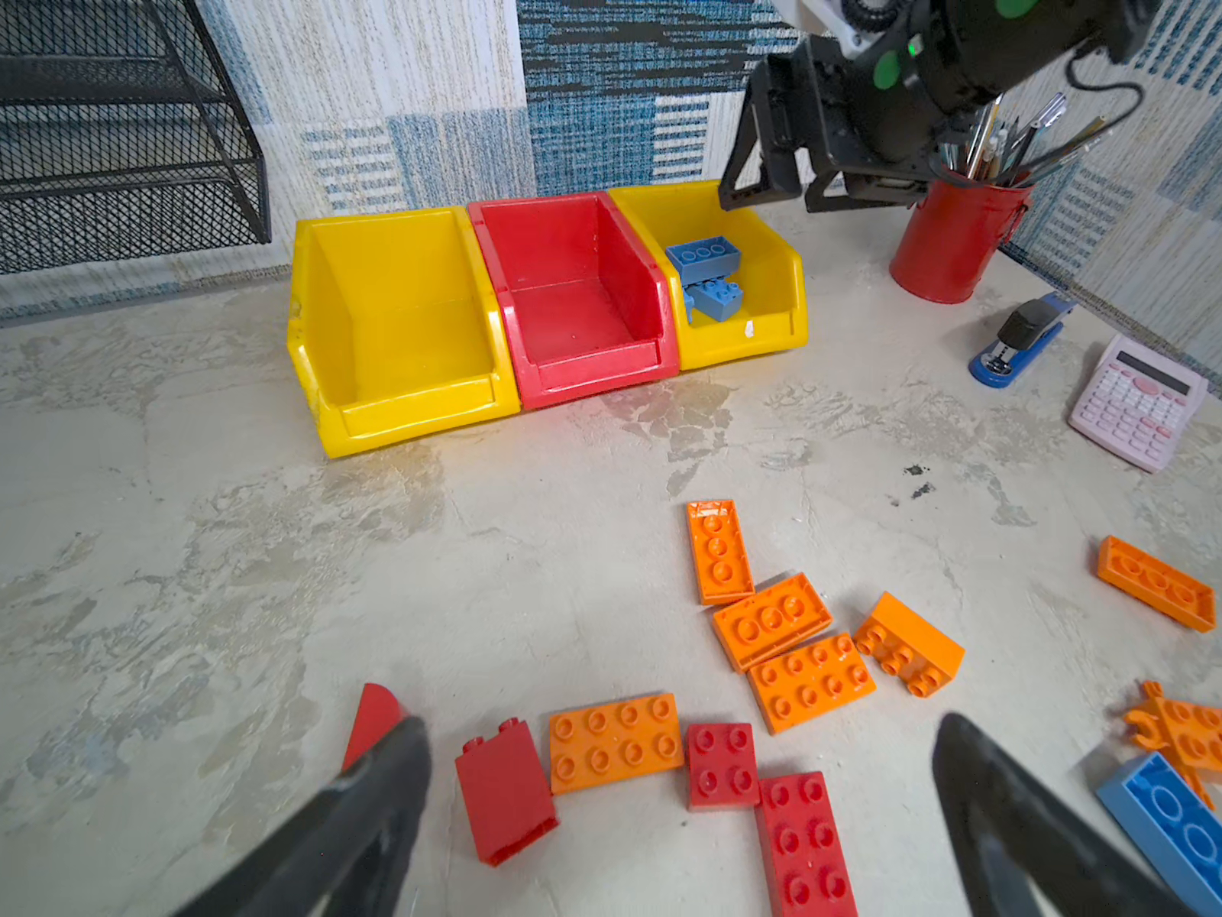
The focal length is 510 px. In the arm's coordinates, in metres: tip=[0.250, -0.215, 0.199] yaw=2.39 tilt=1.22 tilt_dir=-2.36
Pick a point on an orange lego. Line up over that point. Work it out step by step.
Orange lego: pixel (614, 743)
Spot straight below the gripper: (631, 868)
Offset right in the picture ~ -0.011 m
Offset up in the picture ~ 0.044 m
Picture right, in the arm's axes = (cos(yaw), sin(yaw)) = (cos(2.39), sin(2.39)) = (-0.731, 0.683)
Picture up, in the arm's axes = (-sin(yaw), cos(yaw)) = (-0.683, -0.731)
Move = offset right * picture right + offset up * picture up = -0.011 * (-0.731, 0.683) + 0.044 * (-0.683, -0.731) = (-0.022, -0.040) m
Goal = tip + move = (0.250, -0.215) + (-0.022, -0.040) = (0.228, -0.255) m
Length of the move = sqrt((-0.022)**2 + (-0.040)**2) = 0.046 m
Lined up already (within 0.02 m)? 0.046 >= 0.02, so no
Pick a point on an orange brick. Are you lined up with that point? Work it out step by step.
Orange brick: pixel (782, 616)
Spot straight below the gripper: (631, 868)
Offset right in the picture ~ 0.080 m
Offset up in the picture ~ 0.108 m
Picture right, in the arm's axes = (cos(yaw), sin(yaw)) = (cos(2.39), sin(2.39)) = (-0.731, 0.683)
Picture up, in the arm's axes = (-sin(yaw), cos(yaw)) = (-0.683, -0.731)
Move = offset right * picture right + offset up * picture up = 0.080 * (-0.731, 0.683) + 0.108 * (-0.683, -0.731) = (-0.132, -0.024) m
Goal = tip + move = (0.250, -0.215) + (-0.132, -0.024) = (0.118, -0.239) m
Length of the move = sqrt((-0.132)**2 + (-0.024)**2) = 0.134 m
Lined up (within 0.02 m)? 0.134 >= 0.02, so no
